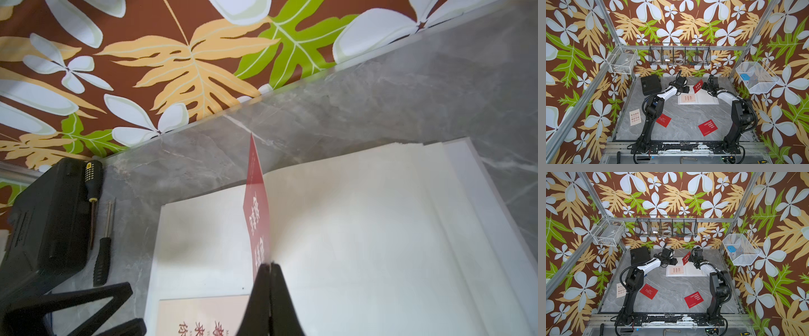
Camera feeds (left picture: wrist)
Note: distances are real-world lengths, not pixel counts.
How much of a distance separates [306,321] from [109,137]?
20.65 inches

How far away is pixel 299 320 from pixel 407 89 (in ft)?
0.880

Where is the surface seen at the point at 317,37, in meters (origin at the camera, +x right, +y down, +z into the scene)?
(0.071, -0.172, 0.266)

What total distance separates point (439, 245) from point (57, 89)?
562 millimetres

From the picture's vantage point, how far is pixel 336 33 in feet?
0.865

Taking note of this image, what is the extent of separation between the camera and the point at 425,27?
0.261m

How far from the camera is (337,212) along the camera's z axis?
0.210 metres

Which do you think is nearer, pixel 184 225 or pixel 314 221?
pixel 314 221

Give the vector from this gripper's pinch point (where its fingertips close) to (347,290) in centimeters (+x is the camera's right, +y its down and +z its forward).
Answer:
(7.7, 6.0, 8.7)

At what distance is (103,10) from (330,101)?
30.0 centimetres

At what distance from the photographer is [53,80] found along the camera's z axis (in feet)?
0.992

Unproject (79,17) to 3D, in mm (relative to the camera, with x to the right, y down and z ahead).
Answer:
(-229, -171, 229)

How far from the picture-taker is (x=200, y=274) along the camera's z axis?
0.242 m

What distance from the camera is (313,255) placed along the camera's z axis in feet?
0.668

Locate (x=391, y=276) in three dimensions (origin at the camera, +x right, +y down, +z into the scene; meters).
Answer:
(0.114, 0.093, 0.173)

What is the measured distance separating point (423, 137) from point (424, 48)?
11.8 cm

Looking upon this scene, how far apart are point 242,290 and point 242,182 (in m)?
0.126

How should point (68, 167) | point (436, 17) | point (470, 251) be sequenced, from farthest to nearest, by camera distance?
1. point (68, 167)
2. point (436, 17)
3. point (470, 251)

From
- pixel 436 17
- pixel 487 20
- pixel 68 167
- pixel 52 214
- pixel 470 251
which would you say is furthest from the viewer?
pixel 68 167

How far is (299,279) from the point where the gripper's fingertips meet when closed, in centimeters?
12.5

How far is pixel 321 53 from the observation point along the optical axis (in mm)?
288

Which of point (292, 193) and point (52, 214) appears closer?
point (292, 193)

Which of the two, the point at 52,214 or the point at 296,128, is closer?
the point at 296,128

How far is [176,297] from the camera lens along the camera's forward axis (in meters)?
0.246

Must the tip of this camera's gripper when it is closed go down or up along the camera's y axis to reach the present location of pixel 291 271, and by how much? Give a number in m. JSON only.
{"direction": "down", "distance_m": 0.055}

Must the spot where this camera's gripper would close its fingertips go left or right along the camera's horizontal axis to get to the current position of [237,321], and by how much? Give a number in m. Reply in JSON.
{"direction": "left", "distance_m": 0.034}

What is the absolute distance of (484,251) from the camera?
15.5cm
